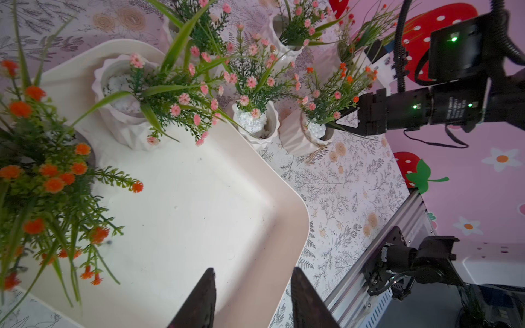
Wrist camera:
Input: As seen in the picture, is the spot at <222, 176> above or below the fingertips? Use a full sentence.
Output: The spot at <222, 176> appears above the fingertips in the picture.
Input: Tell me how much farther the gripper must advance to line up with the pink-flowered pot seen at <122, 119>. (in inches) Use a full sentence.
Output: Only counting the approach direction, the pink-flowered pot seen at <122, 119> is forward of the fingertip plane by 5.6 in.
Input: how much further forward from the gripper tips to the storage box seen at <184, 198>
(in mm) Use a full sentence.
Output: The forward distance from the fingertips along the approach axis to the storage box seen at <184, 198> is 175 mm.
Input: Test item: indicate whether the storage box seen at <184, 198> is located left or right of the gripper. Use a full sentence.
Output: The storage box seen at <184, 198> lies to the gripper's left.
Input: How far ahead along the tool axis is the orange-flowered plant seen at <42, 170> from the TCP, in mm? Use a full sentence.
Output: Ignoring sideways offset, the orange-flowered plant seen at <42, 170> is ahead of the fingertips along the approach axis by 47 mm.
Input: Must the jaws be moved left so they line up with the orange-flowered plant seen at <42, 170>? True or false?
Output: true
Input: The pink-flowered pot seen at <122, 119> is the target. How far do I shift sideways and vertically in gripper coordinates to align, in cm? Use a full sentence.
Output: The alignment correction needed for the pink-flowered pot seen at <122, 119> in the tool frame is 14.8 cm left and 4.3 cm up.
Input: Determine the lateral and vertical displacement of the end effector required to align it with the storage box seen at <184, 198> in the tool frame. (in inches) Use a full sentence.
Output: In the gripper frame, pointing the fingers straight at the storage box seen at <184, 198> calls for a shift of 4.4 in left and 3.1 in down.
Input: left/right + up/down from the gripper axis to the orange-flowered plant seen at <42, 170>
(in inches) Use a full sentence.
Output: The sideways and vertical offset from the gripper's axis to the orange-flowered plant seen at <42, 170> is 5.6 in left and 1.3 in up.
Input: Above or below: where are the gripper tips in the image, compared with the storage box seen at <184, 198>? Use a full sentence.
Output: In the image, the gripper tips are below the storage box seen at <184, 198>.
